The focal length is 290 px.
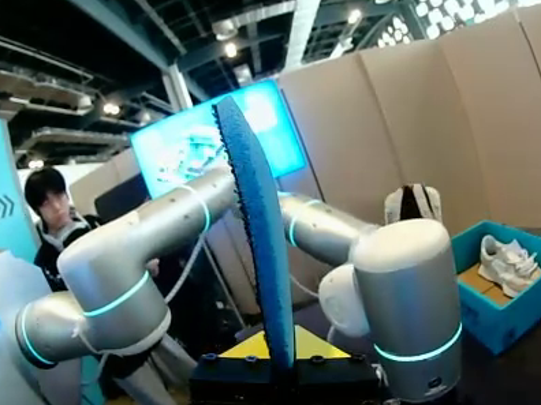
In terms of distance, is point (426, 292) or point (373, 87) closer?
point (426, 292)

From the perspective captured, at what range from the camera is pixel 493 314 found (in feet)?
1.384

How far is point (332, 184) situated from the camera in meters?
2.111

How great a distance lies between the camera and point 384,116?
78.47 inches

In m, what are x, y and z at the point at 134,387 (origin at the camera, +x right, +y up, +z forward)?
(-0.614, -0.798, 0.966)

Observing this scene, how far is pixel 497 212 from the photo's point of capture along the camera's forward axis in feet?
6.519

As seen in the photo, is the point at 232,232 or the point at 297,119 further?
the point at 232,232

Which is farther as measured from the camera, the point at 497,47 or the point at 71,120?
the point at 71,120

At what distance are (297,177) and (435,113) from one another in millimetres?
1247

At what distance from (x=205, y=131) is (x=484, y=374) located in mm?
1858

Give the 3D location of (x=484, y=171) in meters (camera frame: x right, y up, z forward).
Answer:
(1.851, 0.310, 1.996)

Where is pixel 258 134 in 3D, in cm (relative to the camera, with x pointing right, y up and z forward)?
(-7.8, 45.1, 186.2)

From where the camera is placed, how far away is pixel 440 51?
1868 mm

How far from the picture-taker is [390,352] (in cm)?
23.3

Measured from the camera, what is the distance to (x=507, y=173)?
175.7 centimetres

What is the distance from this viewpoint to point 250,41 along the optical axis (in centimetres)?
489.1

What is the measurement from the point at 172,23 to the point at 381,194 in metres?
4.401

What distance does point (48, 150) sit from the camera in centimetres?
451.0

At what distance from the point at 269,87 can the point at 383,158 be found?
0.988 metres

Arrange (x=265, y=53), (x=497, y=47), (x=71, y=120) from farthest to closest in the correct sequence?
1. (x=265, y=53)
2. (x=71, y=120)
3. (x=497, y=47)

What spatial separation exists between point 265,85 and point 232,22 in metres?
3.265

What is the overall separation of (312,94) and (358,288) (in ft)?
6.430

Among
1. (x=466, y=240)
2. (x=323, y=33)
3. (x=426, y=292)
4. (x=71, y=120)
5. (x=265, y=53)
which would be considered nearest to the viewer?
(x=426, y=292)
